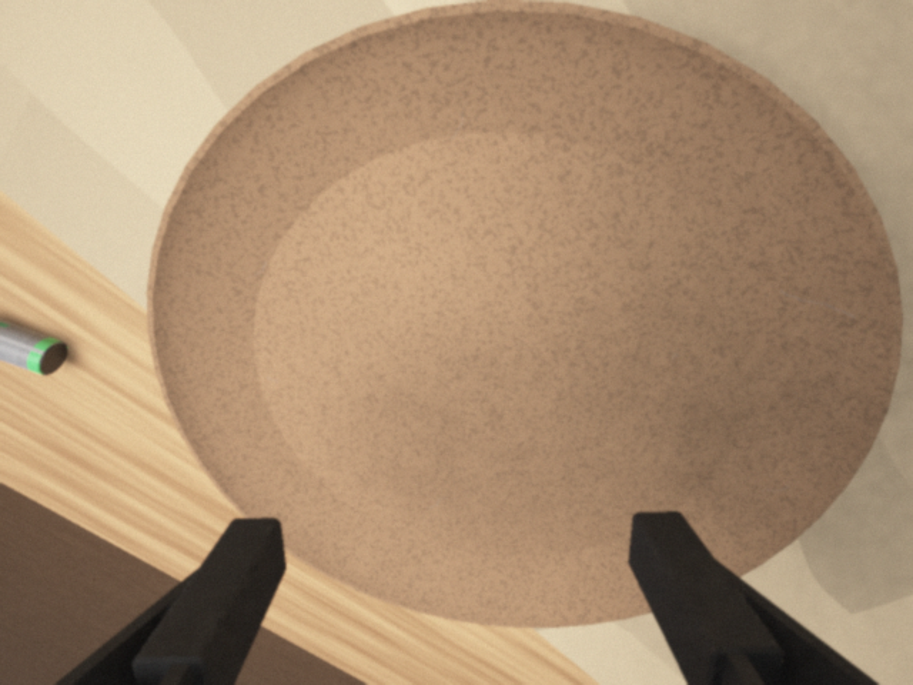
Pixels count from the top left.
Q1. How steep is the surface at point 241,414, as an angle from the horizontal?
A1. ~26°

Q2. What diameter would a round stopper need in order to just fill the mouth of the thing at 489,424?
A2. ~16.7 cm

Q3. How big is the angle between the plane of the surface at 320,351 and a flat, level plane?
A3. ~0°

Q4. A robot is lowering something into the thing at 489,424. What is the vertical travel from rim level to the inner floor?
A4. ~1.1 cm

